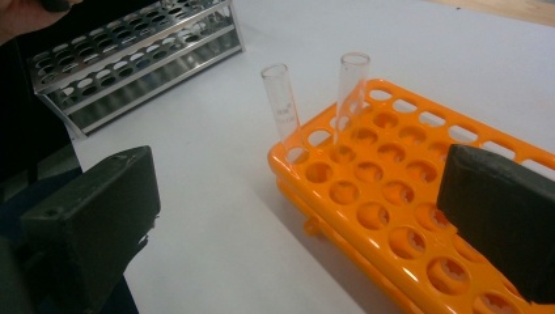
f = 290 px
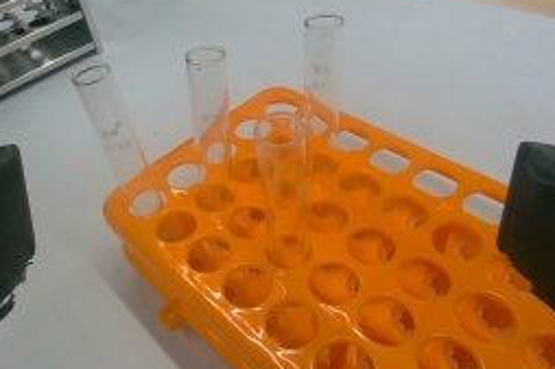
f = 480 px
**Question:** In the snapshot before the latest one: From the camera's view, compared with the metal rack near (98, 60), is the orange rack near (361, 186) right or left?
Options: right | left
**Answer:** right

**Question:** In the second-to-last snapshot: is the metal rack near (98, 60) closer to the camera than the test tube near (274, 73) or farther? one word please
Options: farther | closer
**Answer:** farther

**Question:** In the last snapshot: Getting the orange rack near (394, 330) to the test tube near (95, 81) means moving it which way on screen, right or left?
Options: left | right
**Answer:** left

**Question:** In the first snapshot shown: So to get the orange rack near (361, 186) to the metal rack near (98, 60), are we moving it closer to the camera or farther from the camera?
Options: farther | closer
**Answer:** farther

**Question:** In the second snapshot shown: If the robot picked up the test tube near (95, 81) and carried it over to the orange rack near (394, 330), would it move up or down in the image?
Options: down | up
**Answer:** down

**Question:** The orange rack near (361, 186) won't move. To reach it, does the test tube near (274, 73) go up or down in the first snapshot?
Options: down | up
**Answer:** down

